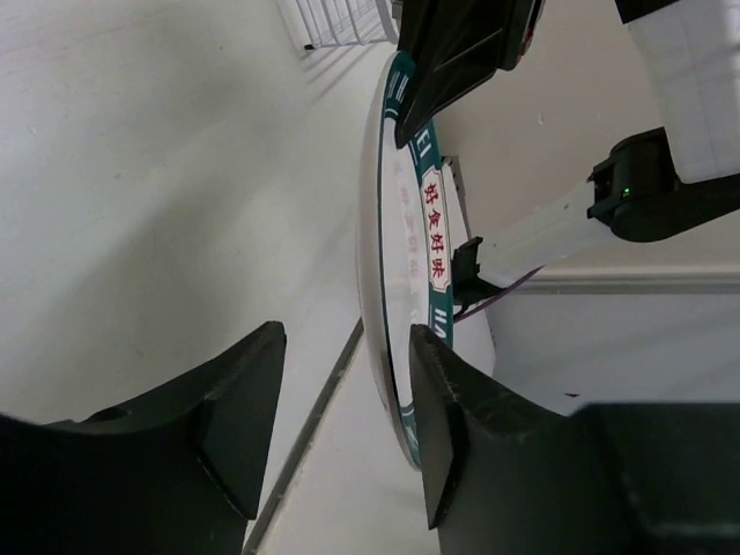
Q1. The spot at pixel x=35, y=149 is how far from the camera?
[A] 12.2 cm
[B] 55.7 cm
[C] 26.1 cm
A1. C

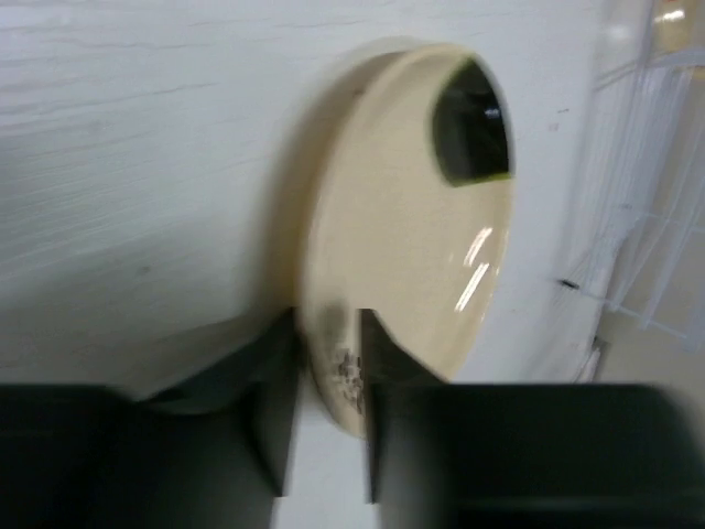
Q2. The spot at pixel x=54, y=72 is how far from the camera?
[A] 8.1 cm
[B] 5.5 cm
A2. A

